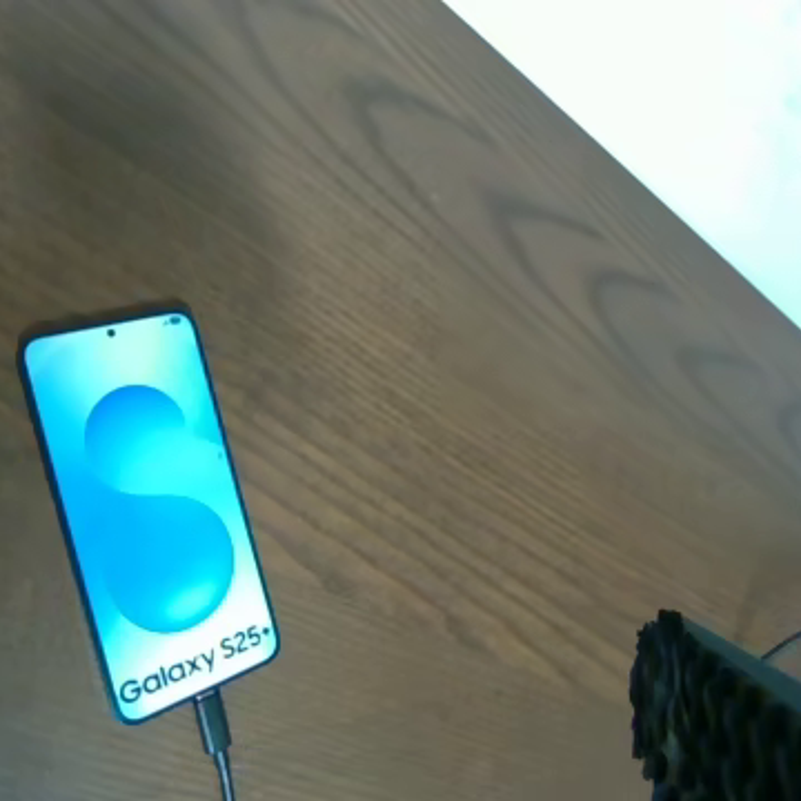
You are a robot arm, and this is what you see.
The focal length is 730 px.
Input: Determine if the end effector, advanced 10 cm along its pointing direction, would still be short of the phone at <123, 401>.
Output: yes
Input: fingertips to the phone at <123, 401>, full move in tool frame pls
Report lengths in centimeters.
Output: left 7.3 / down 5.7 / forward 19.2
